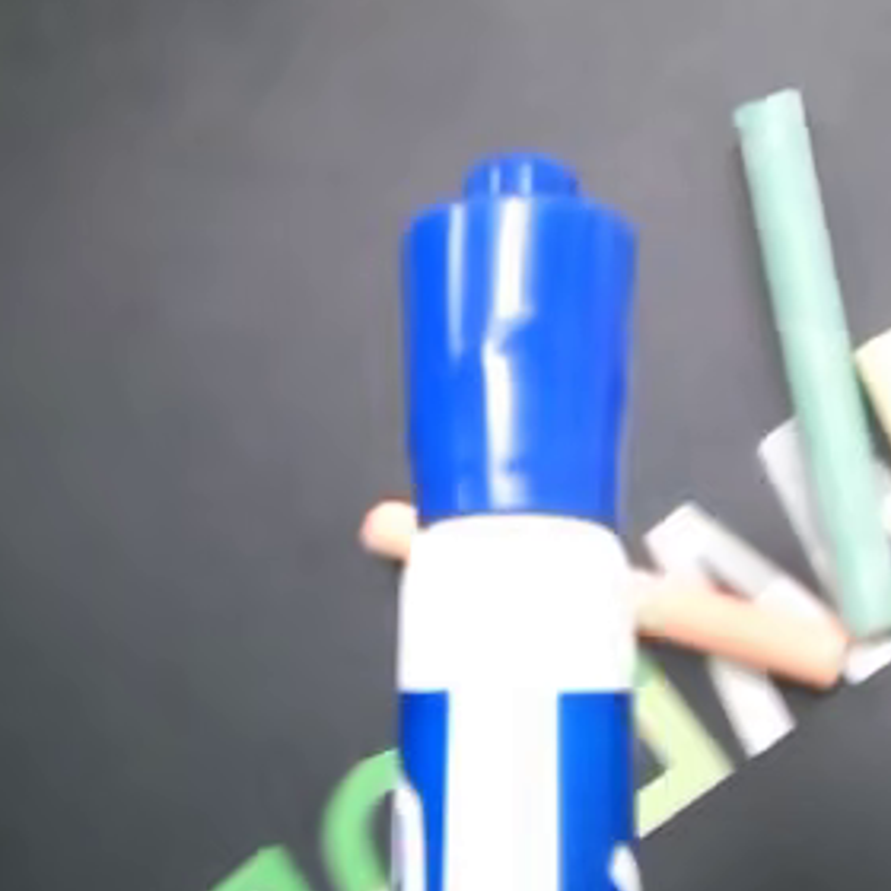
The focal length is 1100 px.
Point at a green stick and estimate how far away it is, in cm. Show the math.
Pixel: (819, 357)
Edge pixels: (764, 98), (877, 636)
Apparent size = √((877 − 764)² + (636 − 98)²) = 550 px
Physical size ≈ 8.0 cm
Depth = focal length × physical size / apparent size = 1100 × 8.0 / 550 = 16.0 cm
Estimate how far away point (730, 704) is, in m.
0.178
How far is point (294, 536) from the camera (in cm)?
20.3
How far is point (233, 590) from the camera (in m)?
0.208
